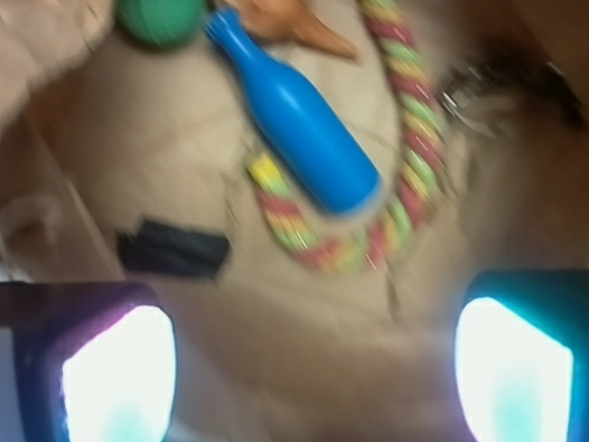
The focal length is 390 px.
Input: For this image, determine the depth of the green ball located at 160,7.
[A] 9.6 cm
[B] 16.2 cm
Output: B
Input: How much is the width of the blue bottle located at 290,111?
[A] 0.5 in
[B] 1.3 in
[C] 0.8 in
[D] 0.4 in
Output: B
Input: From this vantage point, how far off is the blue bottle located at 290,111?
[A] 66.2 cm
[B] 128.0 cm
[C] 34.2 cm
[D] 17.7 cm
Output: D
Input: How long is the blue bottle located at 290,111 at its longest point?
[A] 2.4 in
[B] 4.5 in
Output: B
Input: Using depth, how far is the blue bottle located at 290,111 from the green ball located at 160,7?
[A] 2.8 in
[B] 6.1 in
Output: A
